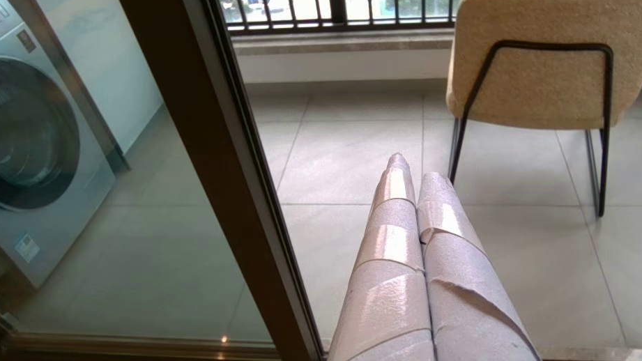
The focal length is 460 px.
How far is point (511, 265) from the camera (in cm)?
152.3
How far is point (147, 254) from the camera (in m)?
0.958
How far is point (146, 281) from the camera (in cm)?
103.5
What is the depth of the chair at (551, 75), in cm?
135.6
